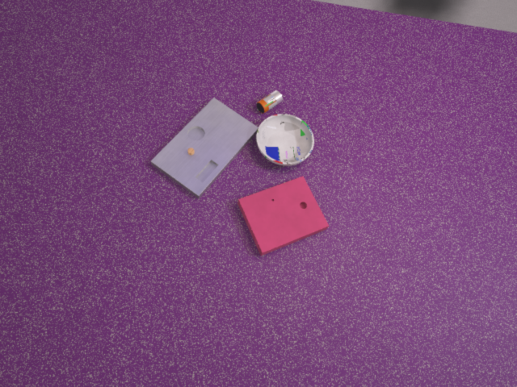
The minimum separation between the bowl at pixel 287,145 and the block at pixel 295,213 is 26mm.
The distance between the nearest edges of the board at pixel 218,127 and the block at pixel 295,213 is 61mm.
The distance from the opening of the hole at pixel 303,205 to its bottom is 8mm.
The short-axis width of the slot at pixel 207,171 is 17mm.
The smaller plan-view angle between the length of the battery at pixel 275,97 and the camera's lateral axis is 41°.
